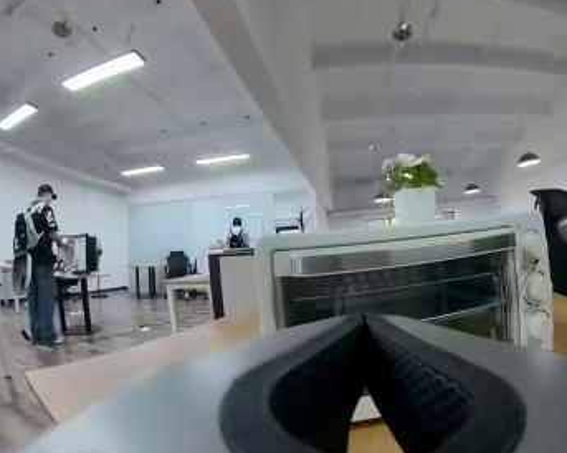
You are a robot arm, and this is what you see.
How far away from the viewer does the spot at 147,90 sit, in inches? About 150.0in.
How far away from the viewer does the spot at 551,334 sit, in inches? About 8.8in.
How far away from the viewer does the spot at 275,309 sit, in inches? About 11.6in.
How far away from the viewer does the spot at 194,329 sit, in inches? About 33.4in.
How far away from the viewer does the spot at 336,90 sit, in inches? About 147.3in.
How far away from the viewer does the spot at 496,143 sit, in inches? About 169.3in.
